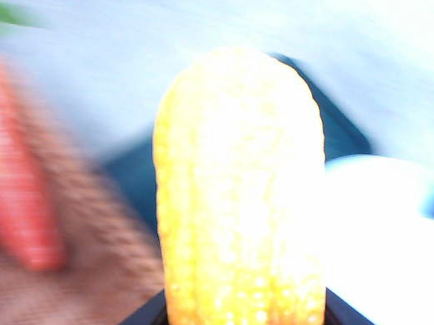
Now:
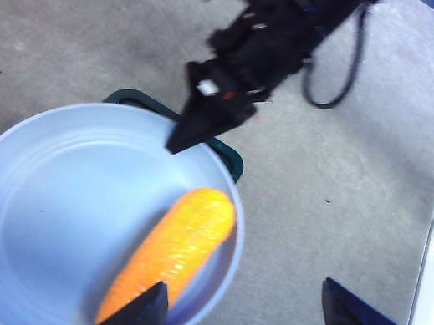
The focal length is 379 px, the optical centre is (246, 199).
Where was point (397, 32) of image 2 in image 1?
out of view
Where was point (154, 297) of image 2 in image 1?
on the gripper
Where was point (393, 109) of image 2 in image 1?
out of view
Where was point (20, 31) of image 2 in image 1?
out of view
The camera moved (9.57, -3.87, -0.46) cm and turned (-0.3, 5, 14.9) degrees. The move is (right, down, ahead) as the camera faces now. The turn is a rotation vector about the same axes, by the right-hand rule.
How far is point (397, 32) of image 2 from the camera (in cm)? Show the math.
Same point in image 1: out of view, so can't triangulate
Depth by eye ≈ 65.4 cm
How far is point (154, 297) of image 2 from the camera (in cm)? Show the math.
Same point in image 1: it moves with the camera, so can't triangulate
Depth by eye ≈ 10.7 cm
